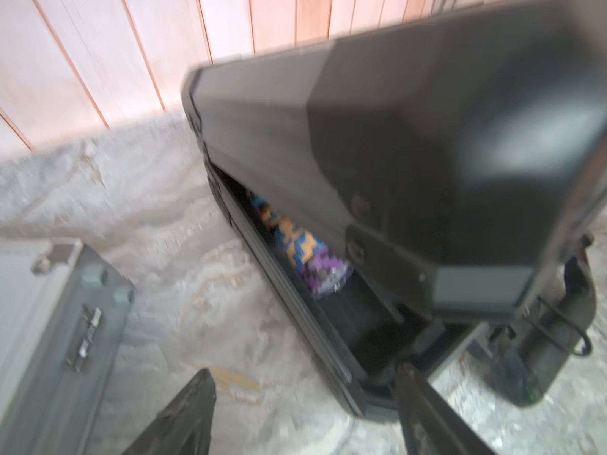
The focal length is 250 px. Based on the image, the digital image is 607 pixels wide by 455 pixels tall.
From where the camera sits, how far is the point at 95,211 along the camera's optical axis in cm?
22.9

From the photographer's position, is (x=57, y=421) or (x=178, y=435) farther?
(x=57, y=421)

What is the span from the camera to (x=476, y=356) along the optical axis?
17.4cm

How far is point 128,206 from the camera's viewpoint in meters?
0.234

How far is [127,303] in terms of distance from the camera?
0.172 metres

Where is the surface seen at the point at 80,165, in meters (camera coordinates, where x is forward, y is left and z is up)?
(0.256, 0.221, 0.058)

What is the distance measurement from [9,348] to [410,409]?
16.8 cm

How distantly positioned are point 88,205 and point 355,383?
260 millimetres

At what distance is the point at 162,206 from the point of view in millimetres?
237

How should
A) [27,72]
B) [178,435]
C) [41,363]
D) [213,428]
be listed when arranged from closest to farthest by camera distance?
[178,435]
[41,363]
[213,428]
[27,72]

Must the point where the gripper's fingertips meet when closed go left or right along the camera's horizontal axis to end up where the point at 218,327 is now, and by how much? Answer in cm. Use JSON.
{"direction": "left", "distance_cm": 6.2}

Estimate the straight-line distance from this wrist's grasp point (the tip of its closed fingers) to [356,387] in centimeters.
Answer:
4.3

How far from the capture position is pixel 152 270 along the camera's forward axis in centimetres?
20.4

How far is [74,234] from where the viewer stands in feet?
0.708

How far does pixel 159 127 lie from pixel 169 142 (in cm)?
2.8

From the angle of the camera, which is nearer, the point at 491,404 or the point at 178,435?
the point at 178,435

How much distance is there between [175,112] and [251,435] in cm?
31.8

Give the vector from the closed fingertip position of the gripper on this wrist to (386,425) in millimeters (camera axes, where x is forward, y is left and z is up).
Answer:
(66, -53, -67)

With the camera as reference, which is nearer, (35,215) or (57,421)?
(57,421)

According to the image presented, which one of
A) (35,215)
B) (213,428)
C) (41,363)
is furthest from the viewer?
(35,215)

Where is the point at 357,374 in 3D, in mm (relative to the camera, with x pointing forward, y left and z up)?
(124, -27, -68)

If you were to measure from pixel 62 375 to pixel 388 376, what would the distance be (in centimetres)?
16.4

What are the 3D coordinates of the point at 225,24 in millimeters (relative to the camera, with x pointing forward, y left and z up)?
(323, 96, 237)

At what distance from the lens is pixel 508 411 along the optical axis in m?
0.171

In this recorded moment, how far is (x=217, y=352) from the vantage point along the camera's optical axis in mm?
176

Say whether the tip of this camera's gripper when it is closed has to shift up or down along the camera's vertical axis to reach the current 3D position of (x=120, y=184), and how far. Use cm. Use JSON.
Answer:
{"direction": "up", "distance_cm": 9.0}

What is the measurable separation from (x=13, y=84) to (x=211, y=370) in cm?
31.1
